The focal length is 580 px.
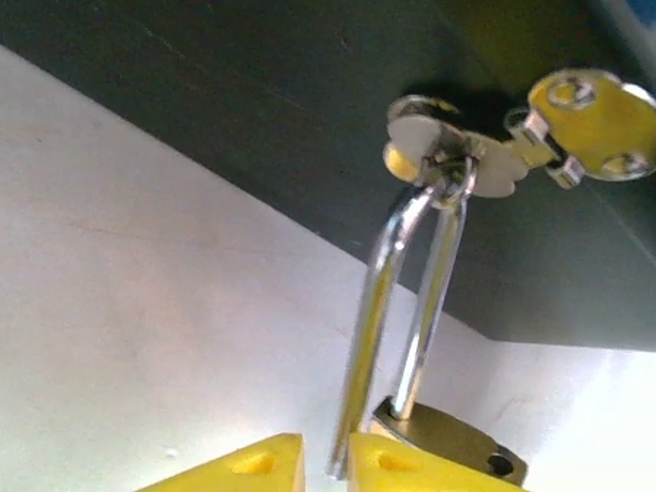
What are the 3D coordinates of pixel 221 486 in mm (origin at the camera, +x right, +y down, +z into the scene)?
(-14, 31, 72)

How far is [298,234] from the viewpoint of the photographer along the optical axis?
0.138 metres

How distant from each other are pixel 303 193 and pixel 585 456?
0.616ft

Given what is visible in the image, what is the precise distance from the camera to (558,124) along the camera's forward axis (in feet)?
0.234

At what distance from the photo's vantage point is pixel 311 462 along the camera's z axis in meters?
0.137

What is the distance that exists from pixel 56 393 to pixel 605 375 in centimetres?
23.3

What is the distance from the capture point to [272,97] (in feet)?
0.293

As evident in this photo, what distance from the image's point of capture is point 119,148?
10.8 centimetres

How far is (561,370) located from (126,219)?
0.183m

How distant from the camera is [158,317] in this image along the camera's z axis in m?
0.112

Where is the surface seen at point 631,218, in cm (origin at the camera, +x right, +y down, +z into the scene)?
(4.8, -0.4, 9.2)

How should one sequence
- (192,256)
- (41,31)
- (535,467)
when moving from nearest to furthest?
1. (41,31)
2. (192,256)
3. (535,467)

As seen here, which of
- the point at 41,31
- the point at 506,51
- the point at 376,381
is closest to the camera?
the point at 506,51

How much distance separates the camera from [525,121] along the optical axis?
7.2 centimetres

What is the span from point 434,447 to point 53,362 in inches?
2.76

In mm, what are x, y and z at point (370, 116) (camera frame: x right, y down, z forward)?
(6, -19, 86)

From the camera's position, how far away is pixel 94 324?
103 mm

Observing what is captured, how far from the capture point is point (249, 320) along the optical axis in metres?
0.126

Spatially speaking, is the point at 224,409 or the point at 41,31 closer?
the point at 41,31

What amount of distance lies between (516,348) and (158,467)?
0.448ft

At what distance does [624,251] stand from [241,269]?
0.076 metres

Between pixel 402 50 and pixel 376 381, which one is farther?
pixel 376 381

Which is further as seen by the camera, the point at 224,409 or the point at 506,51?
the point at 224,409
